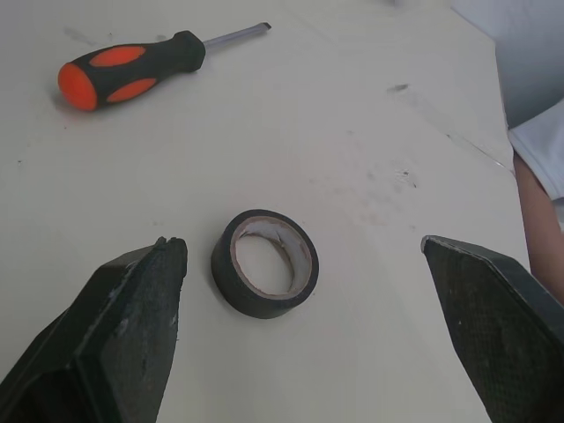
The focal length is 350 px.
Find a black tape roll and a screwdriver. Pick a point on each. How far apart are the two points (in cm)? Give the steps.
Black tape roll: at (265, 224), depth ≈ 17.7 cm
Screwdriver: at (110, 75), depth ≈ 17.2 cm
Gap across the image ≈ 10.7 cm
Depth gap = 17.7 - 17.2 = 0.5 cm
Distance = sqrt(gap across the image^2 + depth gap^2) = sqrt(10.7^2 + 0.5^2) = 10.7 cm
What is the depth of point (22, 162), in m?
0.15
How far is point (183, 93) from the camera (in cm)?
21.5
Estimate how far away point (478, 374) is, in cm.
7.4
